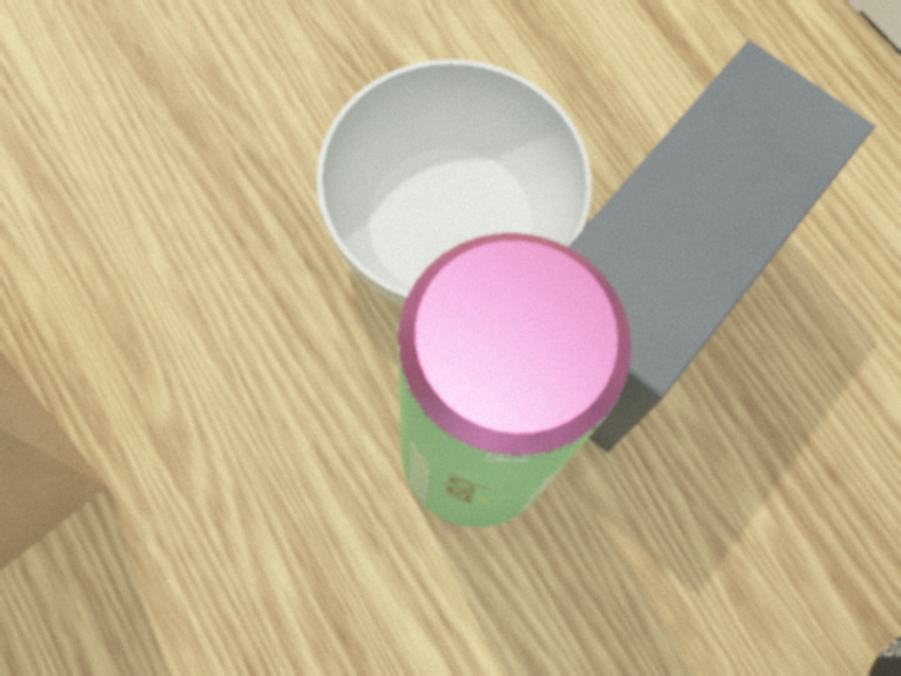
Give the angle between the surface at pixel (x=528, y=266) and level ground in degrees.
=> 0
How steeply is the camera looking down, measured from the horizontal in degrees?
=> 71
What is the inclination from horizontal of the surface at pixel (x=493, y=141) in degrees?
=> 50
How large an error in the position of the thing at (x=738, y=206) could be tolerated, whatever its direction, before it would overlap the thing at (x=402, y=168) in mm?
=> 4
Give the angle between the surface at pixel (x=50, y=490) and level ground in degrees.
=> 90
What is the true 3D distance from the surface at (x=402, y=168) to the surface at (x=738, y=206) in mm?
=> 137
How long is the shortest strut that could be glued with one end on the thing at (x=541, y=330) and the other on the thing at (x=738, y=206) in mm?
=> 4
